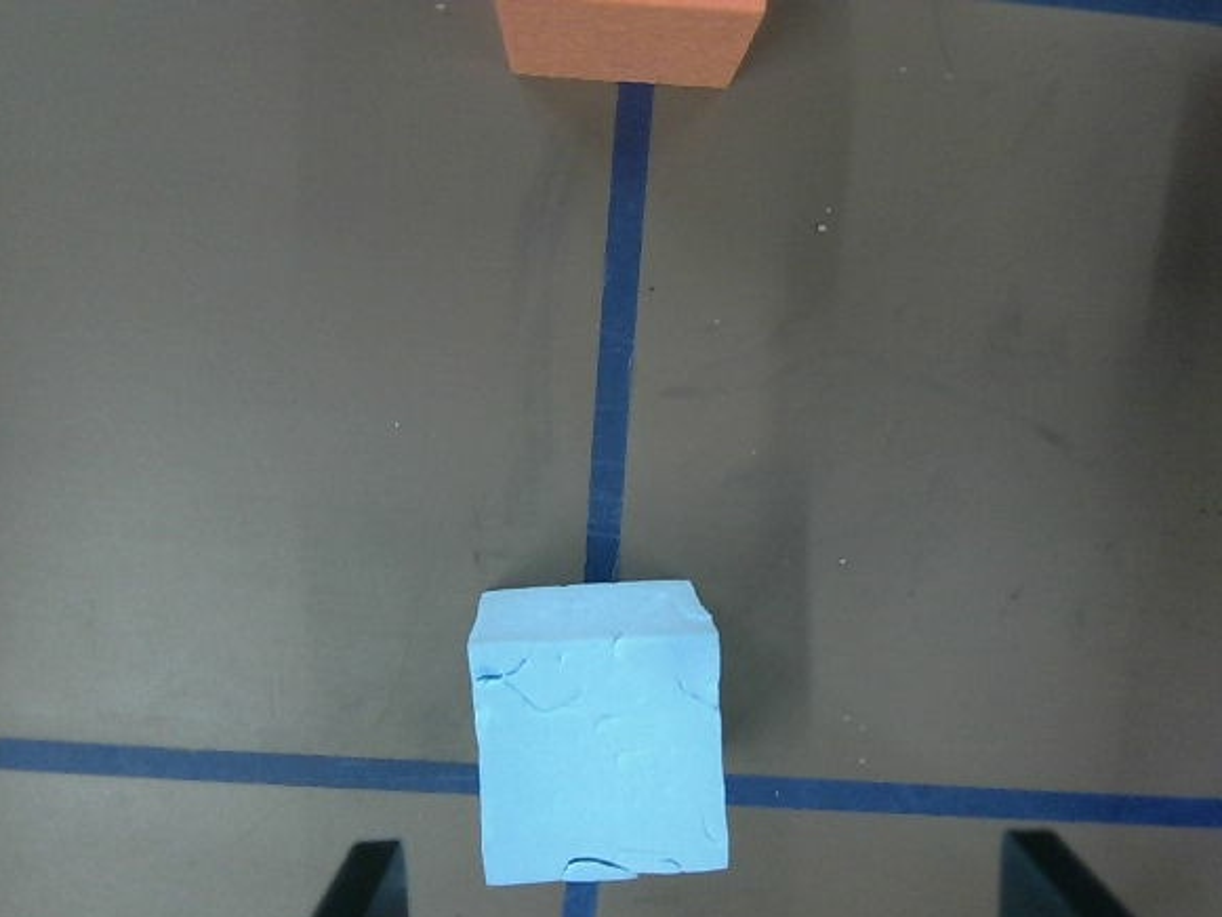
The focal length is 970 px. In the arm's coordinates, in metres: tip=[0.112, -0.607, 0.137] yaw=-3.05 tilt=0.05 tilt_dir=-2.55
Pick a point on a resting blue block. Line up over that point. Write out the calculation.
Resting blue block: at (594, 678)
Going straight down, the gripper lands at: (665, 729)
Error right in the image ~ -0.016 m
Error up in the image ~ 0.013 m
Image right, in the arm's axes = (cos(yaw), sin(yaw)) = (cos(-3.05), sin(-3.05)) = (-0.996, -0.091)
Image up, in the arm's axes = (-sin(yaw), cos(yaw)) = (0.091, -0.996)
Move = error right * image right + error up * image up = -0.016 * (-0.996, -0.091) + 0.013 * (0.091, -0.996) = (0.017, -0.011) m
New position = tip + move = (0.112, -0.607) + (0.017, -0.011) = (0.129, -0.618) m
Distance to move = sqrt(0.017**2 + (-0.011)**2) = 0.02025 m
Lined up already (within 0.02 m)? 0.02025 >= 0.02, so no
